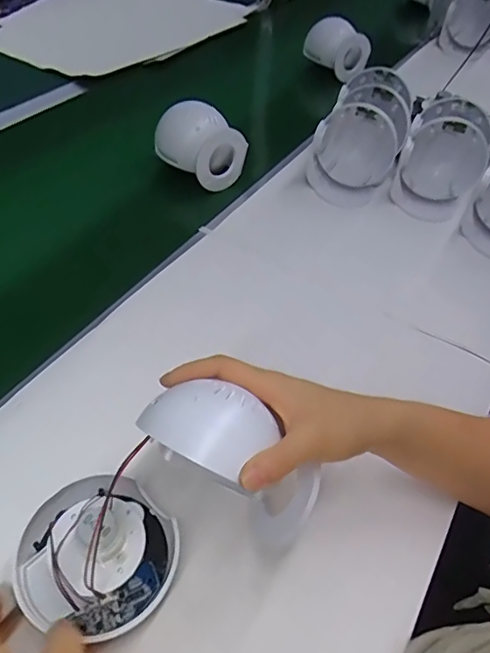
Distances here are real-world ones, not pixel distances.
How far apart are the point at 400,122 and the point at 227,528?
545mm

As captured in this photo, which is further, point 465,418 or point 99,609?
point 465,418

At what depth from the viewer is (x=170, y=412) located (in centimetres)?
32.0

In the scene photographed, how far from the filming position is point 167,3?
122.1cm

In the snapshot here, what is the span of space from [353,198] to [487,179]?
0.570 feet

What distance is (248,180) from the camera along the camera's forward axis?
61.20 inches

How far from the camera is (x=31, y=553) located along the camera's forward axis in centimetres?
35.4

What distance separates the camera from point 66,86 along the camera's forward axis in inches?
34.95

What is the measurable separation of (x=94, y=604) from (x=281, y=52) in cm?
137.7

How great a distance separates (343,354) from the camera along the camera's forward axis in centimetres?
65.6

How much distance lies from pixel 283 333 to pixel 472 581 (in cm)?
39.6

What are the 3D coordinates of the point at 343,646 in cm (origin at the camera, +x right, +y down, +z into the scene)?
(8.1, 26.2, 41.4)

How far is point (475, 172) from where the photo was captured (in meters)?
0.681

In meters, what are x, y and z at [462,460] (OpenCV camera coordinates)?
(0.160, 0.099, 0.373)

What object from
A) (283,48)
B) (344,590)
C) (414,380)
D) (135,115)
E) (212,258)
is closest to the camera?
(344,590)

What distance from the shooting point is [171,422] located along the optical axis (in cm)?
31.7

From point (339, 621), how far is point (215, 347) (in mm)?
399

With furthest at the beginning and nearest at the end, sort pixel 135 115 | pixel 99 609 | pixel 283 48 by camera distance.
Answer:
pixel 283 48 → pixel 135 115 → pixel 99 609

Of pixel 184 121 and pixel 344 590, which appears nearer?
pixel 344 590

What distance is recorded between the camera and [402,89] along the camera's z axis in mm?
703

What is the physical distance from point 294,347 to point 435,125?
34.5cm

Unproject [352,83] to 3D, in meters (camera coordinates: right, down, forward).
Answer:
(0.162, -0.368, 0.766)

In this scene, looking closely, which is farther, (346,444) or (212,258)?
(212,258)
